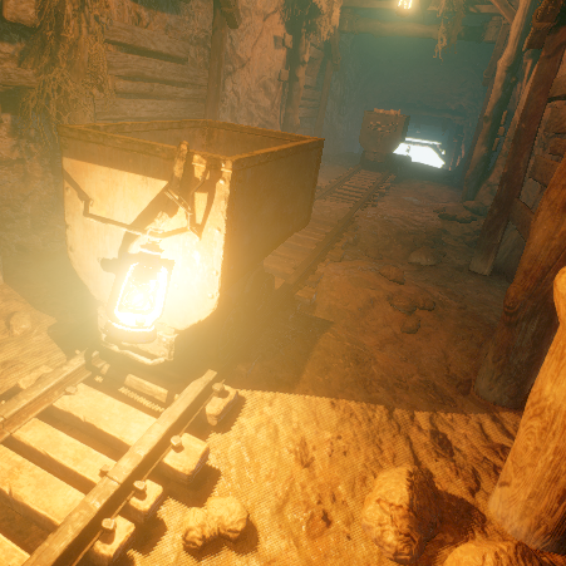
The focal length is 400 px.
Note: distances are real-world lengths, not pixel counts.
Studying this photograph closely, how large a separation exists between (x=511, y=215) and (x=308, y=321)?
9.73 feet

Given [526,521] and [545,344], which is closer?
[526,521]

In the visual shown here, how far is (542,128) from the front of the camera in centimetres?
577

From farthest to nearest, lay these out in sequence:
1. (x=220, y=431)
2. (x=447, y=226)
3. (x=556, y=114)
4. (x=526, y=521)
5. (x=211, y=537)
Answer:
(x=447, y=226) > (x=556, y=114) > (x=220, y=431) > (x=526, y=521) > (x=211, y=537)

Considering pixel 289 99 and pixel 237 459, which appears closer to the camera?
pixel 237 459

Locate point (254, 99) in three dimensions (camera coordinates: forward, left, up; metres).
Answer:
(8.26, 0.63, 3.99)

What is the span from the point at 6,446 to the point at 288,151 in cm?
220

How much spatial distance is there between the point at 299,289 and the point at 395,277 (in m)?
1.20

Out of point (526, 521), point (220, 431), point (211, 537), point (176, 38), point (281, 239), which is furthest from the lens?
point (176, 38)

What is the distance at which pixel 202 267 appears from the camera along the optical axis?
1.93m

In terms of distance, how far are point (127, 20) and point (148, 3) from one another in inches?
22.7

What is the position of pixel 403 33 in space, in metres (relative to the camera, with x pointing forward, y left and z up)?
(9.94, -3.13, 6.53)

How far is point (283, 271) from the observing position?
13.7ft

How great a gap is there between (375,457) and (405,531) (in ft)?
1.59

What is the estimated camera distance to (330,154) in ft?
46.9

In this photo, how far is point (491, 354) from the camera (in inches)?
119

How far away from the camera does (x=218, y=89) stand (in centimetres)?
571

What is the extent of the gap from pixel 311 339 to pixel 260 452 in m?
1.07

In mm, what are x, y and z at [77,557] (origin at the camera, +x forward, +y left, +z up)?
(1603, 779, -1019)

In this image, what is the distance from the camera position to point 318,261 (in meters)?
4.48

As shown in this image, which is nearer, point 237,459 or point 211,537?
point 211,537

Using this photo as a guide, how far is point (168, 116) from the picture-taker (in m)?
5.25

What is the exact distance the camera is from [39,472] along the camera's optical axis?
6.16 feet
